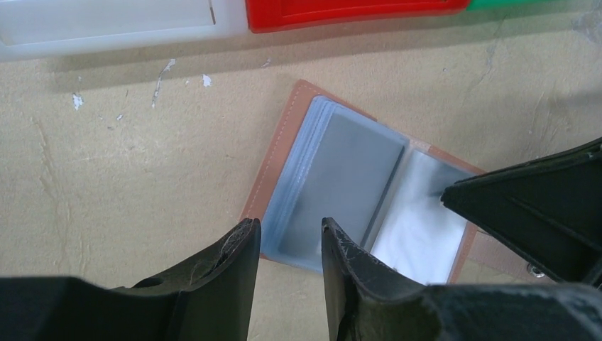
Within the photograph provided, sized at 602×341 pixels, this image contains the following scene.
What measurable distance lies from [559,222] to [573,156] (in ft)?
0.104

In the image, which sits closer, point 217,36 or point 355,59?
point 217,36

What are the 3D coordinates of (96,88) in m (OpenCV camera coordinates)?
(-0.117, -0.048, 0.169)

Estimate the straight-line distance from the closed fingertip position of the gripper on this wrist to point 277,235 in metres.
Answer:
0.030

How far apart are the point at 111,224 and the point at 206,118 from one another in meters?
0.084

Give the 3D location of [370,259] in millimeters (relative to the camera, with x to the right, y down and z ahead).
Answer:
(19, 26, 92)

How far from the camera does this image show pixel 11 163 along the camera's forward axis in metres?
0.166

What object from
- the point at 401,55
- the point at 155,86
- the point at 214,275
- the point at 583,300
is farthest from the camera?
the point at 401,55

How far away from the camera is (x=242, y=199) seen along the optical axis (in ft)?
0.620

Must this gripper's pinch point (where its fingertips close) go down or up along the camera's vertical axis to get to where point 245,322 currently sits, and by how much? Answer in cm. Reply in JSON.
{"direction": "down", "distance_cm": 2.9}

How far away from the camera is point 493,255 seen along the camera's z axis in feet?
0.730

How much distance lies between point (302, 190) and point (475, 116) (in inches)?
5.21

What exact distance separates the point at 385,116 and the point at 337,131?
0.141 ft

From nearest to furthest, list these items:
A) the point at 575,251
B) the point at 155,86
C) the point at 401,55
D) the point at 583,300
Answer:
the point at 583,300, the point at 575,251, the point at 155,86, the point at 401,55

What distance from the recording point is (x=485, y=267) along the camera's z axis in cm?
22.3

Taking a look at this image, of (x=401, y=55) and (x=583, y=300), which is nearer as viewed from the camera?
(x=583, y=300)

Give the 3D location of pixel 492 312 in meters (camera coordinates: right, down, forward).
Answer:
(0.019, 0.014, 0.031)

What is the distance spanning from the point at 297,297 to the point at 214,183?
92mm

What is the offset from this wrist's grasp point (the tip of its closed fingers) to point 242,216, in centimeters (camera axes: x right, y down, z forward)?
(-3.2, 0.2, 4.2)

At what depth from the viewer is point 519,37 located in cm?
20.7

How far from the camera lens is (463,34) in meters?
0.200

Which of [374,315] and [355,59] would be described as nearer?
[374,315]

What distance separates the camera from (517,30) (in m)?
0.206

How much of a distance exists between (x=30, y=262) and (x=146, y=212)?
7.0 centimetres

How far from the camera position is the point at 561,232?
0.146 meters

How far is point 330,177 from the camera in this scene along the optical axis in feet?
0.581

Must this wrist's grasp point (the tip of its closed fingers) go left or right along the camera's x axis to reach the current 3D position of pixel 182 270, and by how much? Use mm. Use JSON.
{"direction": "left", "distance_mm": 25}
